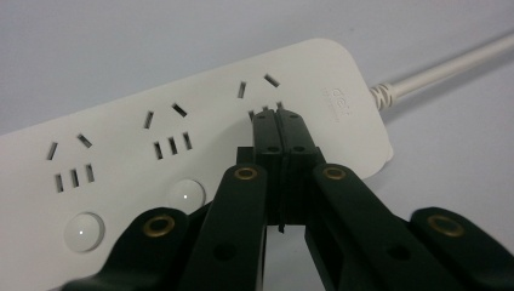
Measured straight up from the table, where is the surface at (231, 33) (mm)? Around 0 mm.
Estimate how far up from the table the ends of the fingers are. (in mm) Around 37 mm.
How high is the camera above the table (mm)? Around 141 mm.
